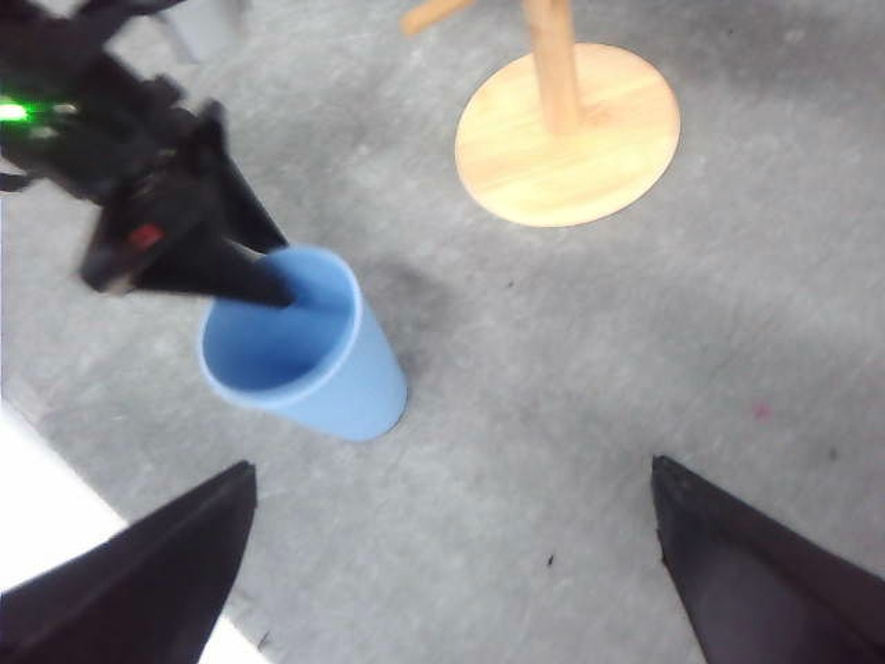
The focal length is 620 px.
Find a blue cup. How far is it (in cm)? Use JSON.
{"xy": [284, 346], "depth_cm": 32.8}
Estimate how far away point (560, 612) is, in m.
0.31
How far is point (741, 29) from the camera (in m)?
0.43
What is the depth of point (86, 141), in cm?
24.0
